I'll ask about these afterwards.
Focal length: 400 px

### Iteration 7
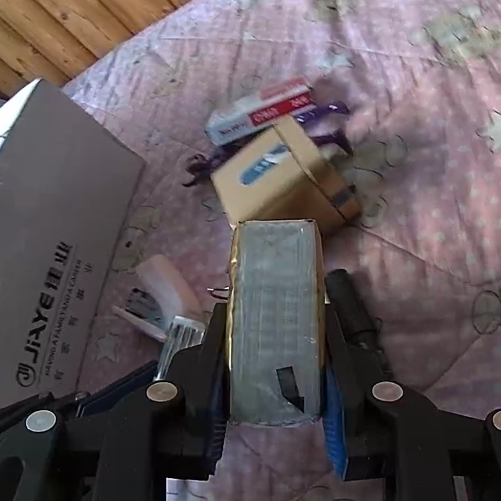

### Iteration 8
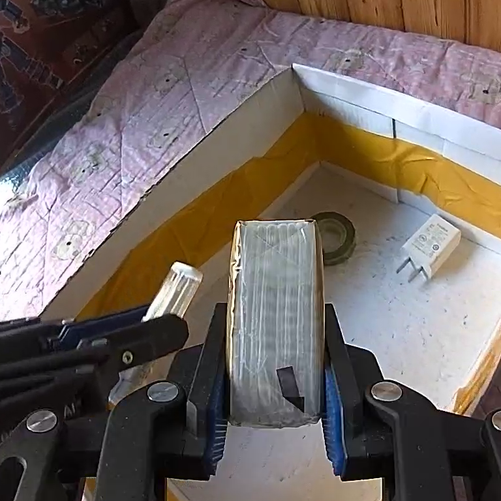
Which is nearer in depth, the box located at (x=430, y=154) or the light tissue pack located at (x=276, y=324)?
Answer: The light tissue pack.
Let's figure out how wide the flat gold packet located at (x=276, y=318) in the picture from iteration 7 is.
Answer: About 0.9 inches.
